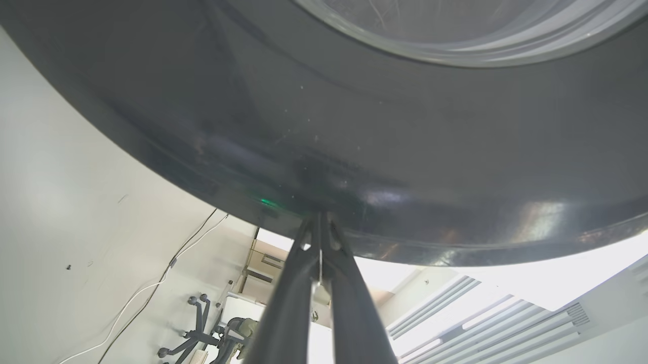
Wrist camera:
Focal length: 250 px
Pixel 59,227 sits 0.40 metres from the camera.
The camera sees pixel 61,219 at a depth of 0.40 metres.
